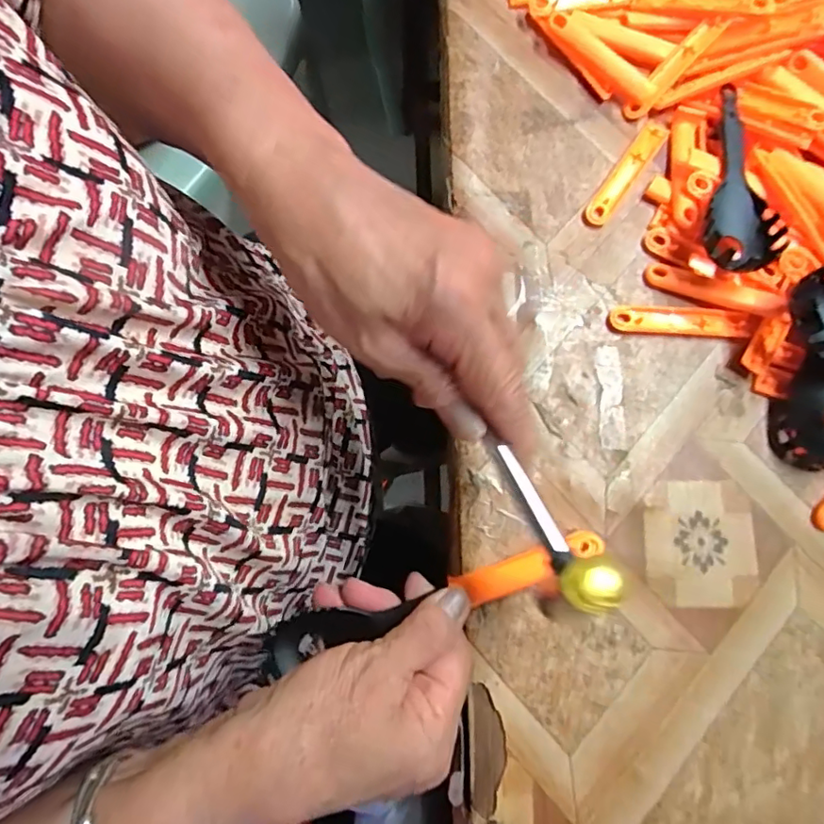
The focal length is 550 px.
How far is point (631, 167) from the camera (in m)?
0.317
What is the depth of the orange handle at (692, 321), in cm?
30.1
